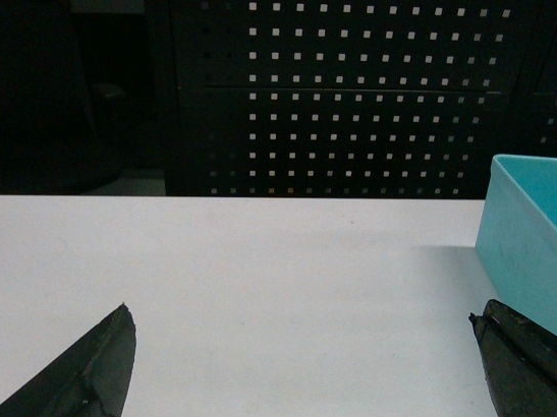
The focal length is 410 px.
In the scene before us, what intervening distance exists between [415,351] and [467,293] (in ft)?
0.328

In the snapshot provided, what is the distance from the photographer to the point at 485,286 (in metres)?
0.405

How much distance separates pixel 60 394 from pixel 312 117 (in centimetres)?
70.4

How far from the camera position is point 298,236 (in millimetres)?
548

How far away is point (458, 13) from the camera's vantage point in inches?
26.40

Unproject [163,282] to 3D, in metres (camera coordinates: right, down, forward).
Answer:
(-0.112, 0.072, 0.397)

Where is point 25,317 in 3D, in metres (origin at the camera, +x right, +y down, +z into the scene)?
(-0.221, 0.096, 0.353)

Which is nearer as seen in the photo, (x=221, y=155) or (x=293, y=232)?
(x=293, y=232)

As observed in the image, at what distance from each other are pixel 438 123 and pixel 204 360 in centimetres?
61.3

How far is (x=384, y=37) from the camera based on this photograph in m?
0.685

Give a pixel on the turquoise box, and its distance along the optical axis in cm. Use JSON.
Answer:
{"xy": [538, 240], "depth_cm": 32.1}

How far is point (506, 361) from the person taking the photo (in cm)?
8.7

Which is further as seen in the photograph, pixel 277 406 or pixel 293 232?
pixel 293 232

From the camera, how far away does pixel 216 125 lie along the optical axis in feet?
2.422

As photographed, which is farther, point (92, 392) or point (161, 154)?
point (161, 154)

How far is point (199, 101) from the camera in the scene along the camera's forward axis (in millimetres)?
719

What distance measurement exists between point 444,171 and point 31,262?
691mm

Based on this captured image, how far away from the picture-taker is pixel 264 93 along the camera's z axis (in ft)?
2.357
